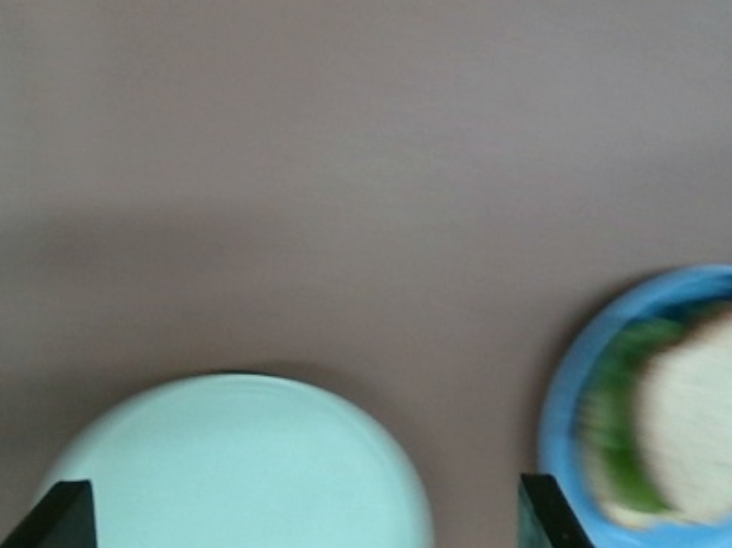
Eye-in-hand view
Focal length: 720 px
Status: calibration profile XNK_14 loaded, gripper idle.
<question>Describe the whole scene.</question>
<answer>A slightly blurry view looks down on a plain grey-brown surface. A pale mint-green round plate is at the lower left, and a blue dish with what looks like a sandwich with green leaves is partly cut off at the right. Two dark gripper fingers show at the bottom edge.</answer>
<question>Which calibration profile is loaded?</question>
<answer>XNK_14</answer>
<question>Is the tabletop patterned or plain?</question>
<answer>It looks plain, with only soft shadows and highlights on it.</answer>
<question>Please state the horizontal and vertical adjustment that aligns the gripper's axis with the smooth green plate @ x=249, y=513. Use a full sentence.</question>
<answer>To aim the arm at the smooth green plate @ x=249, y=513, jog it 4.8 centimeters to the left and 11.5 centimeters down.</answer>
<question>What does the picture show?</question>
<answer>A pale mint-green round plate and a blue dish holding a sandwich sit on a grey-brown surface, with dark gripper tips at the bottom edge.</answer>
